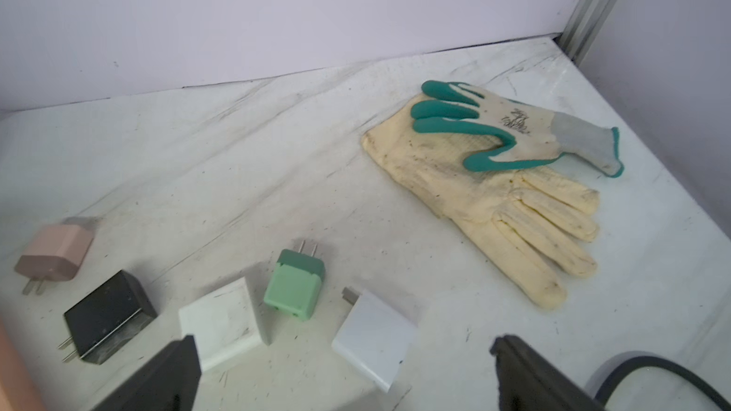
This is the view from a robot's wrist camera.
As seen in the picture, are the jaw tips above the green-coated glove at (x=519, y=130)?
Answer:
No.
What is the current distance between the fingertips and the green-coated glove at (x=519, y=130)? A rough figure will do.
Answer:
About 366 mm.
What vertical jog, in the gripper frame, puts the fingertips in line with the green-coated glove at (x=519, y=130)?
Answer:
Down by 34 mm.
